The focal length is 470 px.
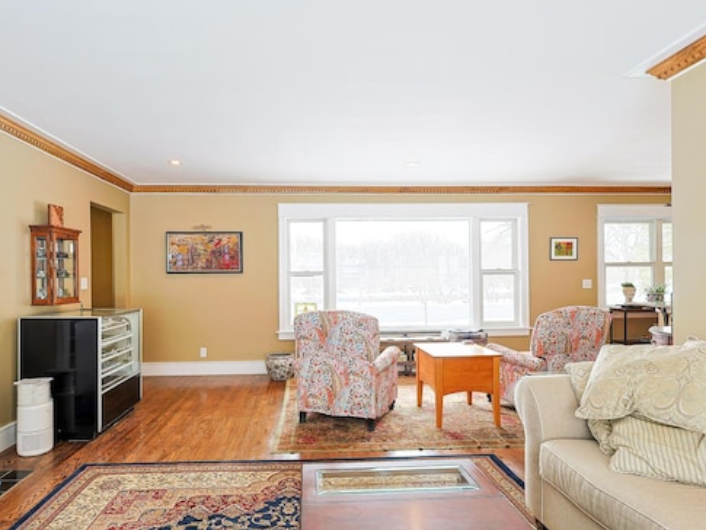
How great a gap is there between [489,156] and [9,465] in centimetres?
478

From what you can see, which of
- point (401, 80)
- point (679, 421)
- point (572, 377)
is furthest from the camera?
point (401, 80)

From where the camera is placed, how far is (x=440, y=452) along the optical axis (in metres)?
3.38

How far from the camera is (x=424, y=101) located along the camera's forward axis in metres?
3.25

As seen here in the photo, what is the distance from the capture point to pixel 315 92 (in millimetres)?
3043

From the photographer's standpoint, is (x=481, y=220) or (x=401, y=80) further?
(x=481, y=220)

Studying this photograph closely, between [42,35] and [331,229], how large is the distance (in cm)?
421

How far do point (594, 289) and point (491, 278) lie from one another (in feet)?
4.49

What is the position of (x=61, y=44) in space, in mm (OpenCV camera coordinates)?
(-1462, -1104, 2318)

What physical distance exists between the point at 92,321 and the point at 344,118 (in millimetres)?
2501

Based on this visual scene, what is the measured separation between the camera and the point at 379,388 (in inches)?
153

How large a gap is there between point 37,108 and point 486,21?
2948 millimetres

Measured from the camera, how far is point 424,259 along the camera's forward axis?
21.3 feet

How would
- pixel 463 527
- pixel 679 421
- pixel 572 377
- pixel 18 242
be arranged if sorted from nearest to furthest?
pixel 463 527 → pixel 679 421 → pixel 572 377 → pixel 18 242

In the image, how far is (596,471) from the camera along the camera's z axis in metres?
1.91

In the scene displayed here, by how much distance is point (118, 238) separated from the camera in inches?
226

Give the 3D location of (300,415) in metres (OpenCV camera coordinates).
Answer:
(-0.45, 1.29, 3.99)

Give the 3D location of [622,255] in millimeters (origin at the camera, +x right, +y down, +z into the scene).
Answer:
(3623, -121, 6655)

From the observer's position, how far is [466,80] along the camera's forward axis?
9.66ft

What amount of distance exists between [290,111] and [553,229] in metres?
4.45

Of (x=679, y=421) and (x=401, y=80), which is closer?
(x=679, y=421)

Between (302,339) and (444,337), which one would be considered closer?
(302,339)

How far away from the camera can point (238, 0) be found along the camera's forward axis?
2.02 m
